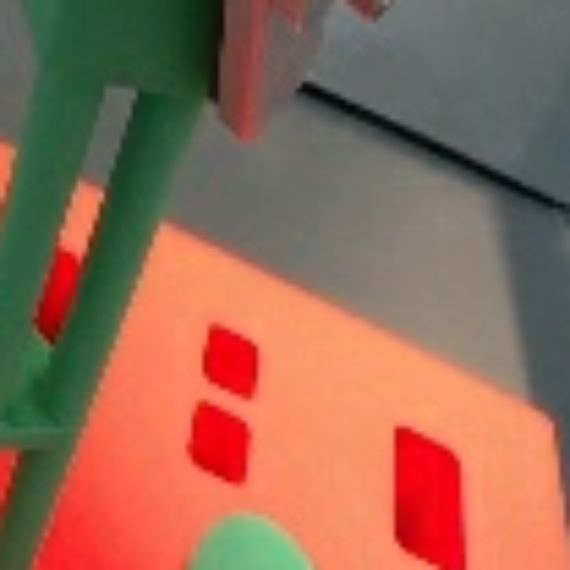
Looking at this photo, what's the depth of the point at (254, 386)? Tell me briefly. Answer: Roughly 11.6 inches.
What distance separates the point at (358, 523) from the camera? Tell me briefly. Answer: Around 11.0 inches.
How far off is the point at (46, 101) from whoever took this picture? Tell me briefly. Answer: Roughly 5.2 inches.
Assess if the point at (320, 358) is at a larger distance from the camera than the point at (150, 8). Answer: yep
